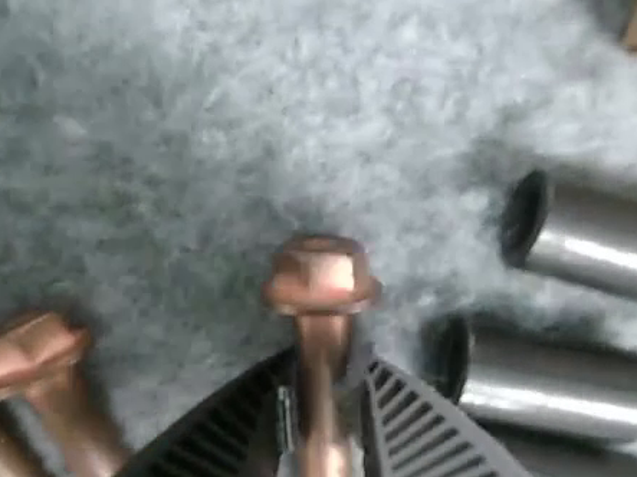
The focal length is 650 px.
(1) What depth does the camera see the copper bolt located at 322,280 at?
(A) 4.0 inches
(B) 2.6 inches
Solution: (A) 4.0 inches
(2) How far into the scene is the spot at 150,58, counting from the camera?
(A) 2.4 inches
(B) 8.1 inches
(C) 4.4 inches
Solution: (C) 4.4 inches
(3) Can you tell how far the spot at 266,378 is from the camera?
(A) 1.5 inches
(B) 4.5 inches
(C) 2.6 inches
Solution: (B) 4.5 inches
(4) What is the Euclidean distance between the spot at 150,58 and the copper bolt located at 322,280?
(A) 1.9 inches
(B) 4.1 inches
(C) 0.9 inches
(D) 0.4 inches
Solution: (A) 1.9 inches
(5) Compute the depth of the spot at 499,398 in camera coordinates.
(A) 1.6 inches
(B) 2.6 inches
(C) 4.3 inches
(D) 7.1 inches
Solution: (C) 4.3 inches
(6) the depth at the spot at 122,438?
(A) 4.8 inches
(B) 7.9 inches
Solution: (A) 4.8 inches
(7) How much distance separates the camera from the spot at 564,226?
(A) 8.9 inches
(B) 4.2 inches
(C) 19.0 inches
(D) 40.6 inches
Solution: (B) 4.2 inches
(8) What is the true 3D distance from the spot at 237,125 to the spot at 122,438?
(A) 3.5 inches
(B) 2.5 inches
Solution: (B) 2.5 inches
